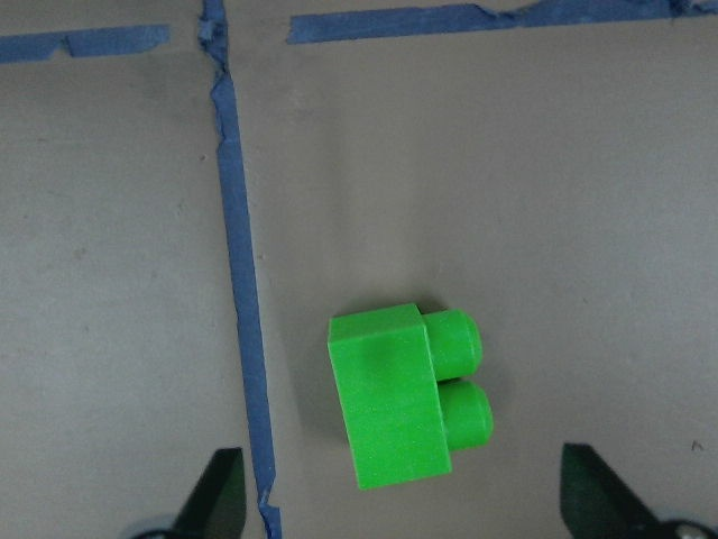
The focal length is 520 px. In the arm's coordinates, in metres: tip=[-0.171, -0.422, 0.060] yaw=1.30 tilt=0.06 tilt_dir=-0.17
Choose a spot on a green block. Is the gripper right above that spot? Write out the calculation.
Green block: at (398, 405)
Where the gripper would land: (393, 409)
Offset right in the image ~ 0.002 m
Offset up in the image ~ 0.001 m
Image right, in the arm's axes = (cos(yaw), sin(yaw)) = (cos(1.30), sin(1.30)) = (0.267, 0.964)
Image up, in the arm's axes = (-sin(yaw), cos(yaw)) = (-0.964, 0.267)
Move = offset right * image right + offset up * image up = 0.002 * (0.267, 0.964) + 0.001 * (-0.964, 0.267) = (0.000, 0.002) m
Target = tip + move = (-0.171, -0.422) + (0.000, 0.002) = (-0.171, -0.420) m
Length of the move = sqrt(0.000**2 + 0.002**2) = 0.002 m
Lined up (within 0.02 m)? 0.002 < 0.02, so yes
